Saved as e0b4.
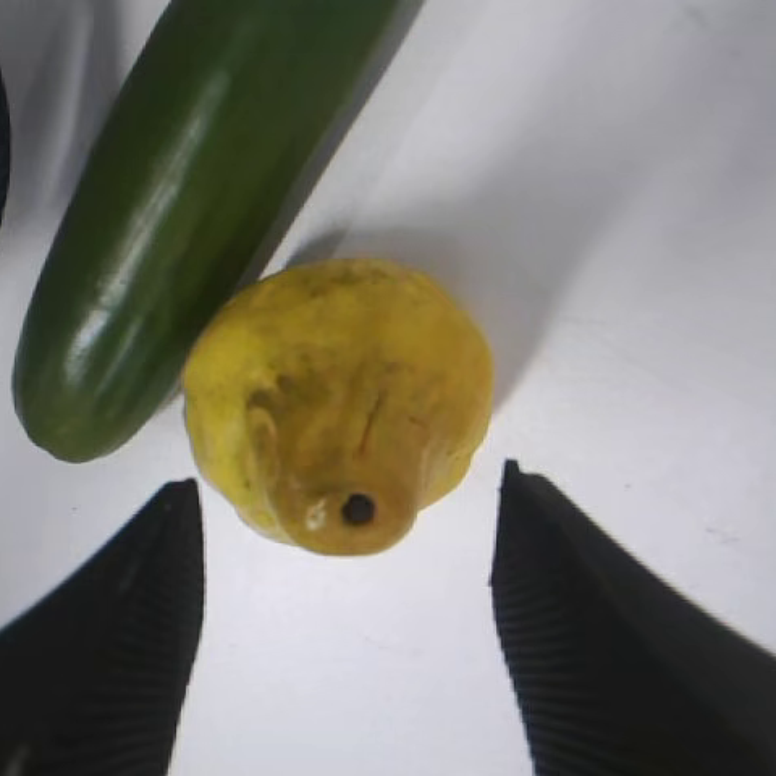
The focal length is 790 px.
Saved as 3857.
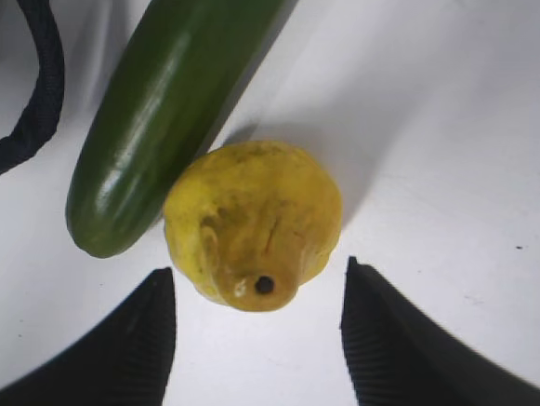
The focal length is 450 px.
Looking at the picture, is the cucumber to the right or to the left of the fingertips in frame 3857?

Left.

